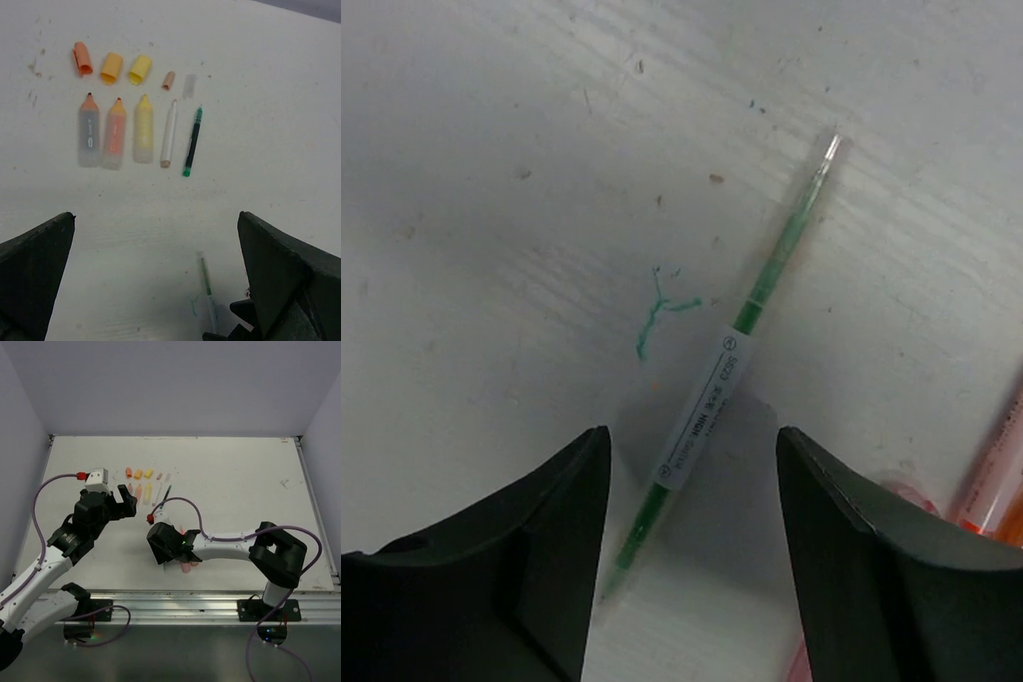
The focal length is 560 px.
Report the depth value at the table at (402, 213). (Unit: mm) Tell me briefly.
Roughly 153 mm.
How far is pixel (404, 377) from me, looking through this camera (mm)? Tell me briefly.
Roughly 163 mm.
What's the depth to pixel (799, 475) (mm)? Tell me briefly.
Somewhere near 114 mm.
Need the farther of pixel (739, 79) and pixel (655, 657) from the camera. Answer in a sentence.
Pixel (655, 657) is further.
